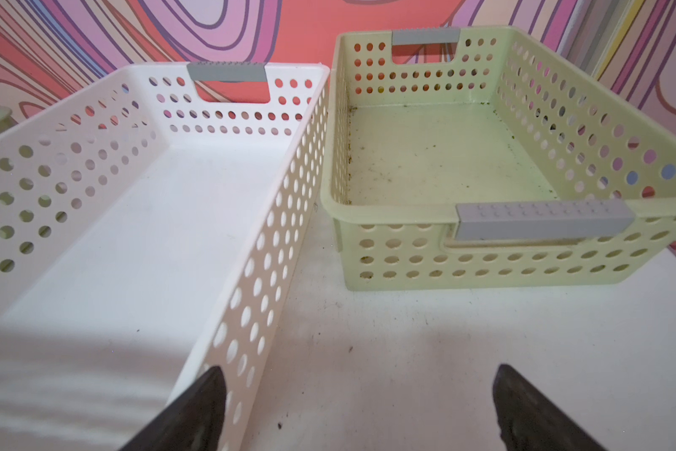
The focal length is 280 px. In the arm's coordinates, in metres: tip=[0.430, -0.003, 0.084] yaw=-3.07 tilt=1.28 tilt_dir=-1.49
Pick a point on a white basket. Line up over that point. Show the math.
White basket: pixel (264, 252)
Where the gripper would land: (356, 434)
Offset right in the image ≈ -0.042 m
Offset up in the image ≈ 0.056 m
Image right, in the arm's axes = (cos(yaw), sin(yaw)) = (cos(-3.07), sin(-3.07)) = (-0.997, -0.072)
Image up, in the arm's axes = (-sin(yaw), cos(yaw)) = (0.072, -0.997)
Move = offset right · image right + offset up · image up = -0.042 · (-0.997, -0.072) + 0.056 · (0.072, -0.997) = (0.046, -0.053) m
Target = tip + move = (0.430, -0.003) + (0.046, -0.053) = (0.476, -0.056) m
Distance to move = √(0.046² + (-0.053)²) = 0.070 m
Already lined up (within 0.02 m)? 0.070 ≥ 0.02, so no
